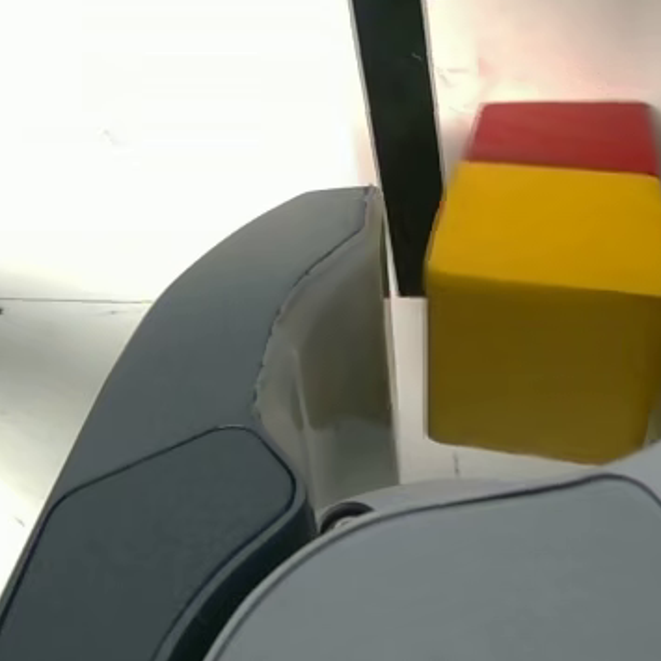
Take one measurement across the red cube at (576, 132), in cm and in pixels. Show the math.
Actual size ≈ 4.0 cm
Edges: (475, 125), (655, 139)
Apparent size = √((655 - 475)² + (139 - 125)²) = 181 px
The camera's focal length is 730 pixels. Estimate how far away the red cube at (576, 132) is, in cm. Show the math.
Distance = focal length × actual size / apparent size = 730 × 4.0 / 181 = 16.1 cm
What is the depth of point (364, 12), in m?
0.177
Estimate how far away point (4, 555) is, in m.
0.379
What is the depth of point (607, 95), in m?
0.175
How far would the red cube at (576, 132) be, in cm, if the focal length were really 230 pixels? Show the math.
Distance = focal length × actual size / apparent size = 230 × 4.0 / 181 = 5.1 cm
